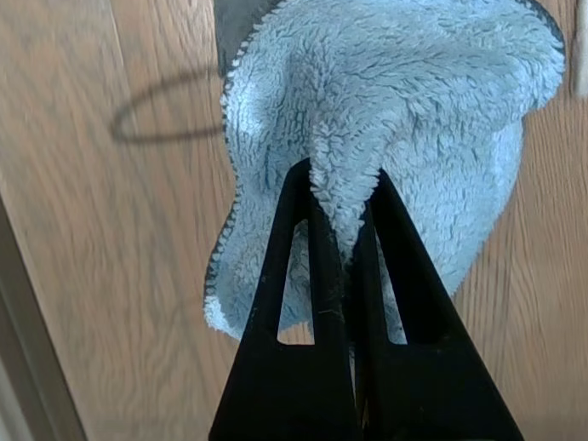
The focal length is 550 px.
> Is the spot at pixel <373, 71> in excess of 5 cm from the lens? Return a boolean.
true
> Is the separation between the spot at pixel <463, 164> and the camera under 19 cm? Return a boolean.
true
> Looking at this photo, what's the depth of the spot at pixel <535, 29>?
13.6 cm
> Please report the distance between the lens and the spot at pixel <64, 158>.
38.9 cm
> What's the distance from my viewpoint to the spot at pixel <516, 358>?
44.3 cm
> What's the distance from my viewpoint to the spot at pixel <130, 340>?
46.1 cm
